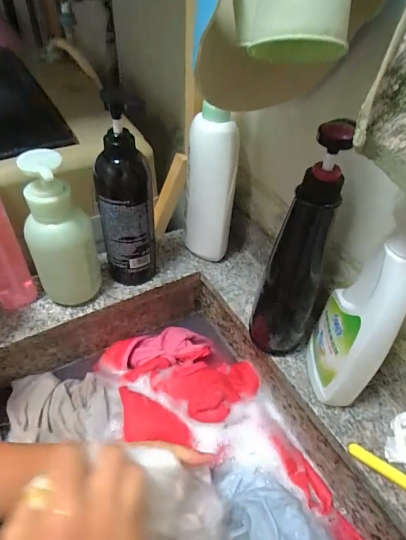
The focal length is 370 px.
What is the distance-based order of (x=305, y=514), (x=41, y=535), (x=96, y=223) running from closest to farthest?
(x=41, y=535)
(x=305, y=514)
(x=96, y=223)

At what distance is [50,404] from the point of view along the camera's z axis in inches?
18.74

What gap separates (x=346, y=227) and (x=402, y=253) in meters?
0.12

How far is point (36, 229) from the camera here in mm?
412

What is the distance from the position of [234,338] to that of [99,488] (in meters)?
0.32

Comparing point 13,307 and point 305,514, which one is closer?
point 305,514

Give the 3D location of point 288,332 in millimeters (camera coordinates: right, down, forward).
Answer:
(102, 75, 440)

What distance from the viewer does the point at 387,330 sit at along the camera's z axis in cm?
31.9

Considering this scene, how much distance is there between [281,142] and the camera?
21.36 inches

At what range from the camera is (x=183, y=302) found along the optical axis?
0.59 m

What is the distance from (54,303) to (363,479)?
409 millimetres

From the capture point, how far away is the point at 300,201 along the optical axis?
1.142 feet

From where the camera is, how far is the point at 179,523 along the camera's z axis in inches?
13.30

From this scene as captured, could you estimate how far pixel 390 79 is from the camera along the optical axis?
0.699 ft

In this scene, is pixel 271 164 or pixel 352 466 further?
pixel 271 164

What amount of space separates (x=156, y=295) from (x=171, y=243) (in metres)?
0.09

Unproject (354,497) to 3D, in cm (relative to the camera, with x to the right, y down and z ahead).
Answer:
(17.3, 26.1, 42.1)

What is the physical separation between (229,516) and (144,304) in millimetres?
284

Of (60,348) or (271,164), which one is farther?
(271,164)

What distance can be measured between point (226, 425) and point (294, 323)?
166mm

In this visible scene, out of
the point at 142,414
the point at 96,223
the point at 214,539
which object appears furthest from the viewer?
the point at 96,223

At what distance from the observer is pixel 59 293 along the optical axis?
473 mm

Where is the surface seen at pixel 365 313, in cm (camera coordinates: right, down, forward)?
(14.4, 3.9, 32.6)
